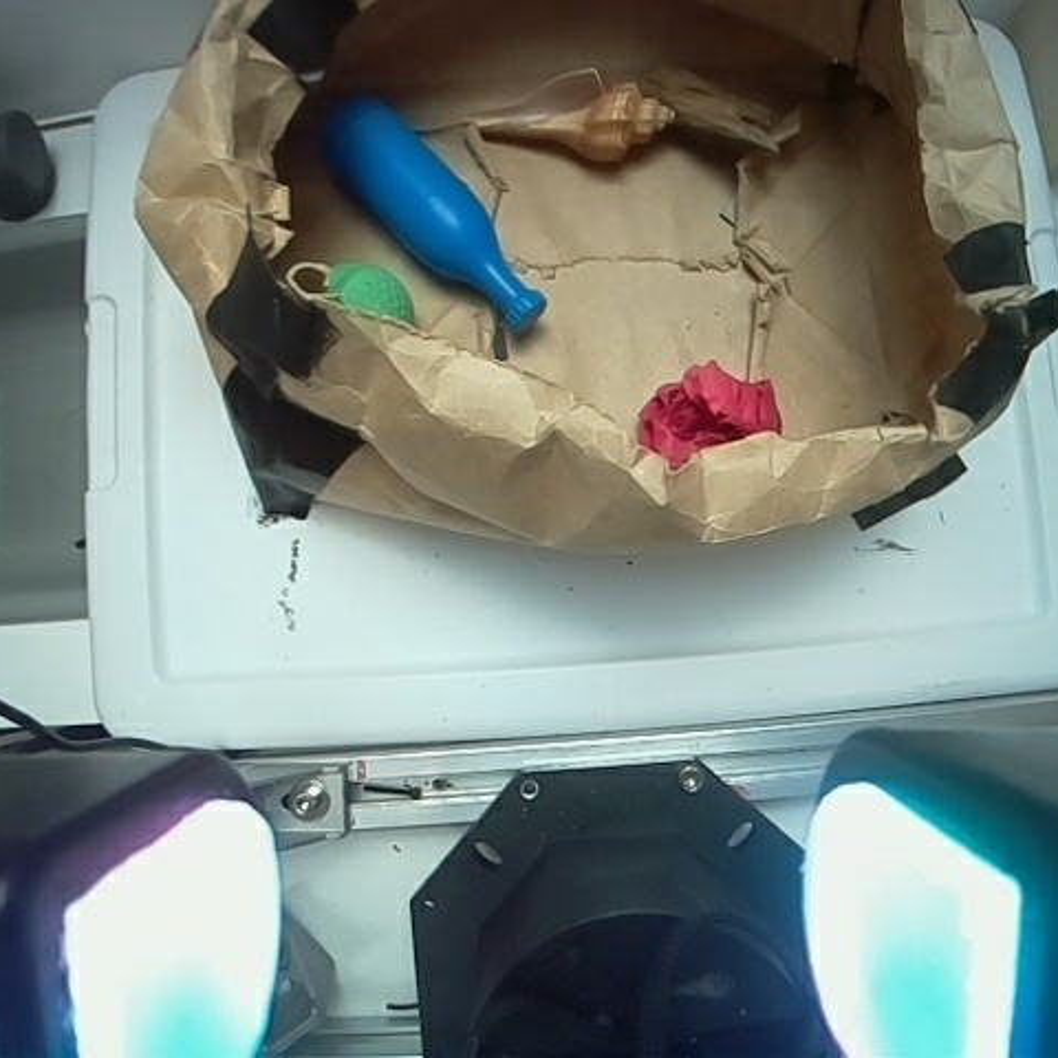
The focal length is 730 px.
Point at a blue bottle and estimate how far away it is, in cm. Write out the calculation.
Location: (428, 212)
Endpoints: (403, 246), (467, 182)
Apparent span = sqrt((467 - 403)^2 + (246 - 182)^2) = 91 px
True span ≈ 3.5 cm
Distance from the camera = focal length * true span / apparent span = 730 * 3.5 / 91 = 28.1 cm
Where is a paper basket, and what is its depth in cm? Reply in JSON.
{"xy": [578, 472], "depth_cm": 18.4}
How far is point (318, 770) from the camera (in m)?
0.295
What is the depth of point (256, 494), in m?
0.299
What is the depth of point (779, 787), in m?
0.285
